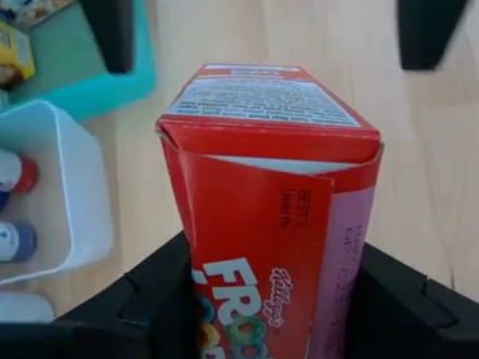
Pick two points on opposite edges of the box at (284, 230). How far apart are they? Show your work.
Actual size ≈ 3.3 cm
Endpoints: (184, 230), (366, 230)
Size in the image = 366 - 184 = 182 px
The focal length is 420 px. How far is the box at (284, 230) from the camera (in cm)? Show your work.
Depth = focal length · actual size / size in the image = 420 · 3.3 / 182 = 7.6 cm
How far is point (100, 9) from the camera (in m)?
0.081
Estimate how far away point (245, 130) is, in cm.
7.2
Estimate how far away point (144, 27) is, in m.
0.357
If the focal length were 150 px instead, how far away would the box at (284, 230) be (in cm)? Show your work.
Depth = focal length · actual size / size in the image = 150 · 3.3 / 182 = 2.7 cm
